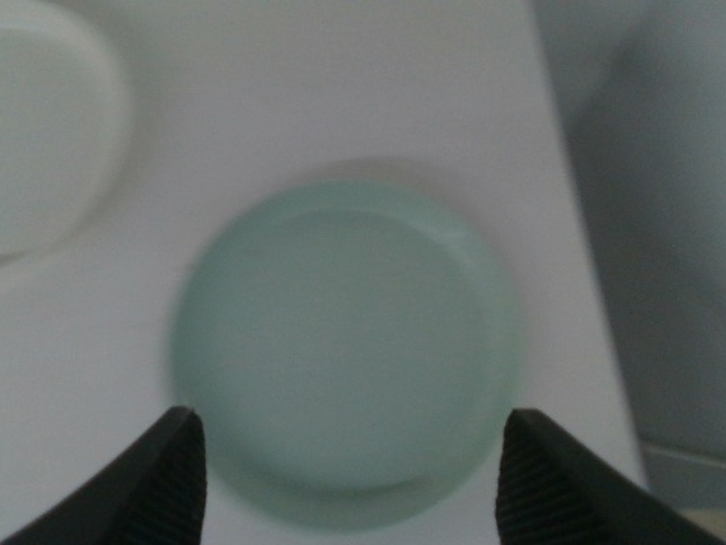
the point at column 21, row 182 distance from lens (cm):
39.3
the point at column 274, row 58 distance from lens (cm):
42.9
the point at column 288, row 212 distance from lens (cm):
39.4
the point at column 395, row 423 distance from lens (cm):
36.4
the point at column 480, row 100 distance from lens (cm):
42.8
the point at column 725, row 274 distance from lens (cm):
52.0
